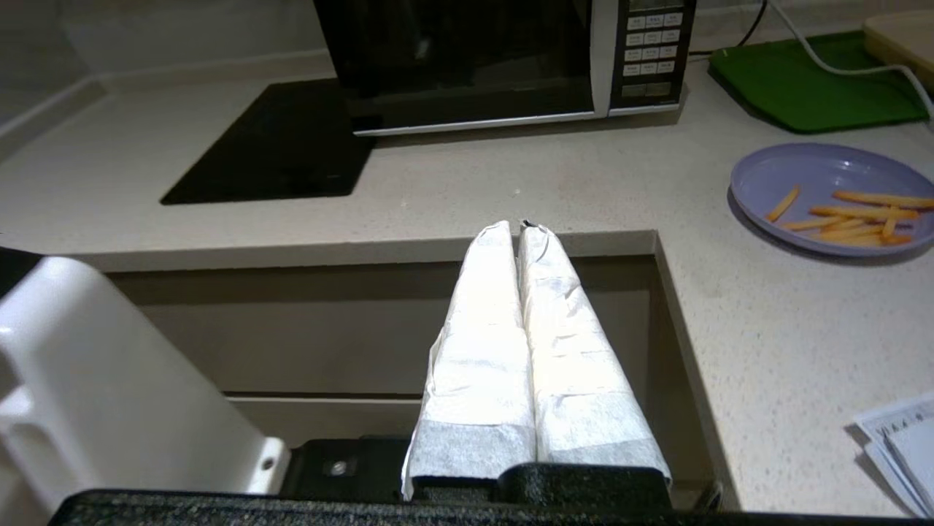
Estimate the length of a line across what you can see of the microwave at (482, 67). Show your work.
Real span ≈ 47.3 cm
Edges: (334, 67), (684, 67)
Apparent span = 684 - 334 = 350 px
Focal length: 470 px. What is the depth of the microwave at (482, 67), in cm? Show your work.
Distance from the camera = focal length * real span / apparent span = 470 * 47.3 / 350 = 63.5 cm
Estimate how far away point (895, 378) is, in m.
0.36
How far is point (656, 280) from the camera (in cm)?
56.1
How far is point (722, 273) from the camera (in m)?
0.46
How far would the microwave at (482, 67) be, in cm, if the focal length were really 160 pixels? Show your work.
Distance from the camera = focal length * real span / apparent span = 160 * 47.3 / 350 = 21.6 cm
